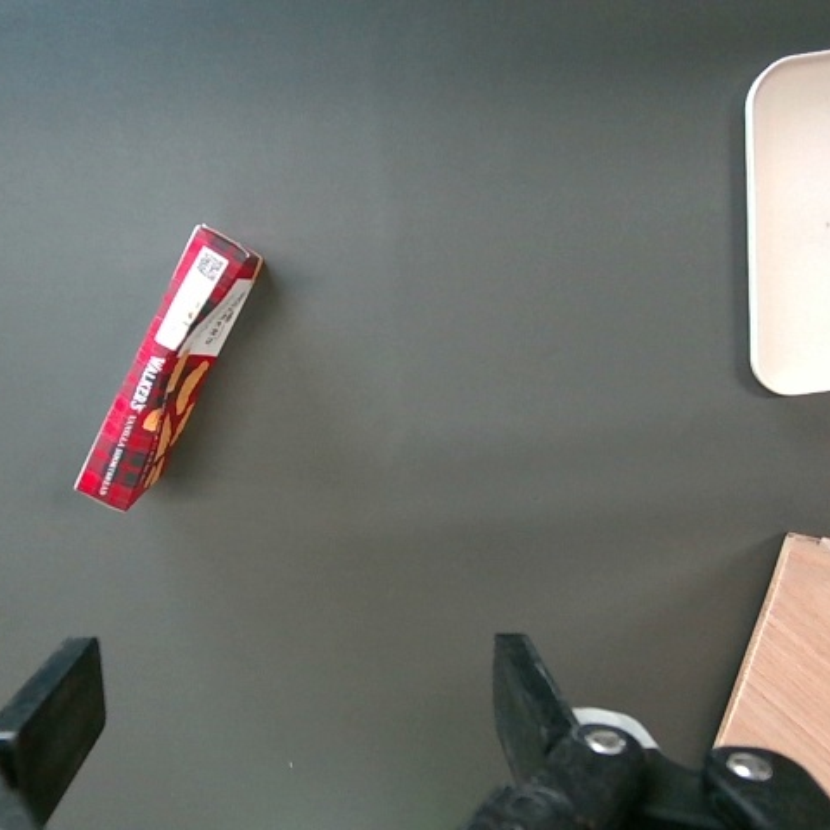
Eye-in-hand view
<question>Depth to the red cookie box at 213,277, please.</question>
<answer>I'd say 0.451 meters.</answer>
